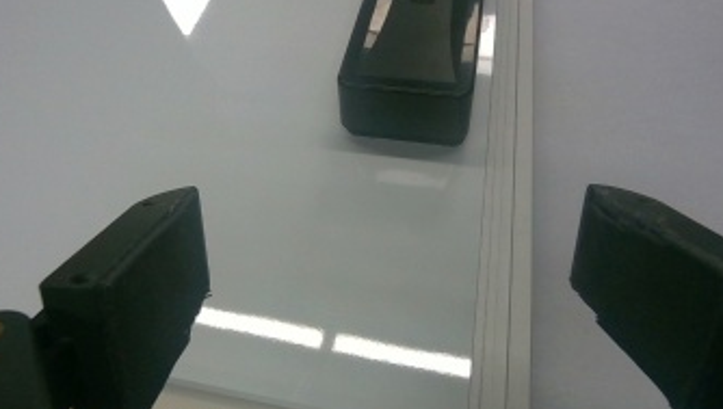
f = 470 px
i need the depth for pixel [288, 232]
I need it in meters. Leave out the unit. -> 0.181
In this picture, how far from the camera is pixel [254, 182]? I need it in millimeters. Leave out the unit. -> 196
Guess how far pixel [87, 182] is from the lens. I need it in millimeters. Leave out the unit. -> 201
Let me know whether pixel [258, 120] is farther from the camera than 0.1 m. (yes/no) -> Yes.
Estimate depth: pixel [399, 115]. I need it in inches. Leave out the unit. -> 7.4
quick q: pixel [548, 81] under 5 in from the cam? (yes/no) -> No.
